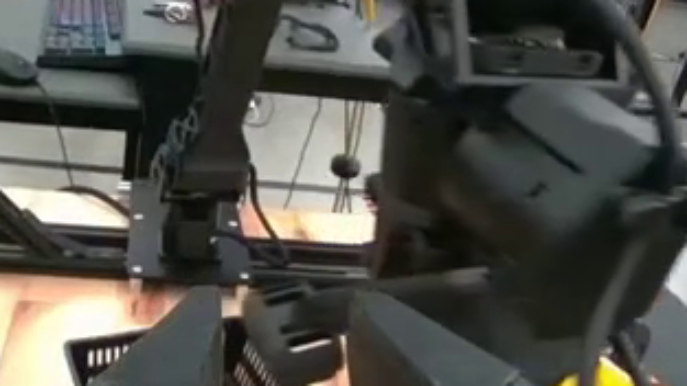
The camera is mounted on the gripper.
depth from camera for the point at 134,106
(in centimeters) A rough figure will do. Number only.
96

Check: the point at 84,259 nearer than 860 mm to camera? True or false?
True.

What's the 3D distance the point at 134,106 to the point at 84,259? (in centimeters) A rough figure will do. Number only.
35

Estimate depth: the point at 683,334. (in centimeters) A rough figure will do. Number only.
246

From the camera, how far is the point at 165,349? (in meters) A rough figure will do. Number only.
0.08

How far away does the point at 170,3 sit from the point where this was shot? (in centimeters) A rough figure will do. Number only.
122

